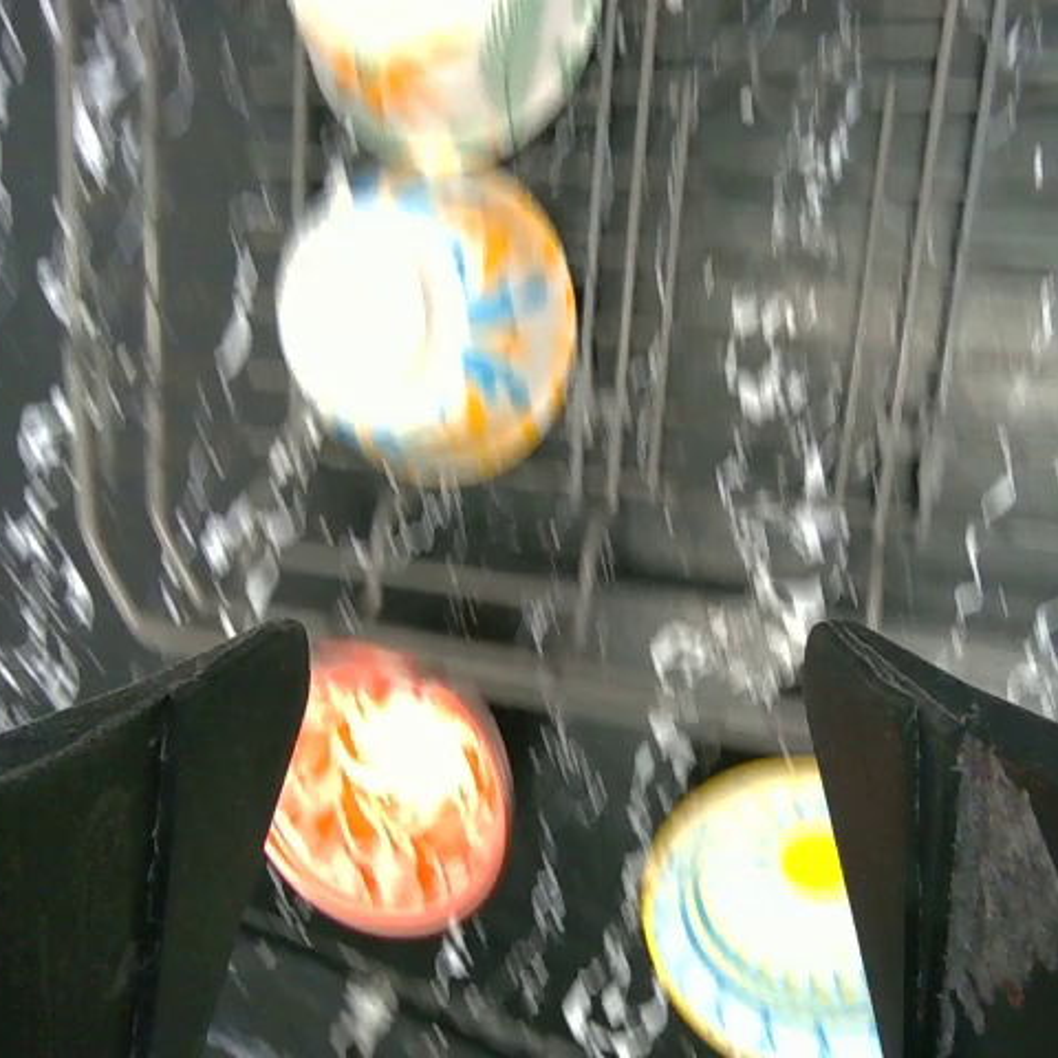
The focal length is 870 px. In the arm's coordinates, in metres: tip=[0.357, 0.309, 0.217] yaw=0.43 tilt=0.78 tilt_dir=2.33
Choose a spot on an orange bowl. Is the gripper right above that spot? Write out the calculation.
Orange bowl: at (393, 816)
Where the gripper would land: (722, 505)
Error right in the image ~ -0.135 m
Error up in the image ~ -0.137 m
Image right, in the arm's axes = (cos(yaw), sin(yaw)) = (cos(0.43), sin(0.43)) = (0.909, 0.417)
Image up, in the arm's axes = (-sin(yaw), cos(yaw)) = (-0.417, 0.909)
Move = error right * image right + error up * image up = -0.135 * (0.909, 0.417) + (-0.137) * (-0.417, 0.909) = (-0.066, -0.181) m
Goal = tip + move = (0.357, 0.309) + (-0.066, -0.181) = (0.291, 0.128) m
Length of the move = sqrt((-0.066)**2 + (-0.181)**2) = 0.193 m
Lined up (within 0.02 m)? 0.193 >= 0.02, so no
